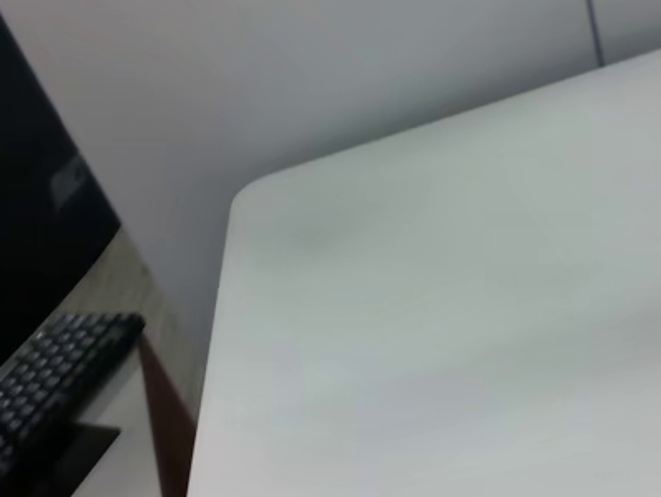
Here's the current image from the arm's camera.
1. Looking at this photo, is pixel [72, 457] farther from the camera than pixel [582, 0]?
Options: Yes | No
Yes
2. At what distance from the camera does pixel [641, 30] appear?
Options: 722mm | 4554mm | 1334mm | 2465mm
722mm
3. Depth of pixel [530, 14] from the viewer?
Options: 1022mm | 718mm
718mm
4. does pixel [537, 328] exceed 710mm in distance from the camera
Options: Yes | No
No
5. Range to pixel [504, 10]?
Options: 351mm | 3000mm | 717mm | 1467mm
717mm
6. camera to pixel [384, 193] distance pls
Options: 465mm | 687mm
687mm
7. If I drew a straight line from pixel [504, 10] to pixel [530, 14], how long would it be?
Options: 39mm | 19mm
19mm
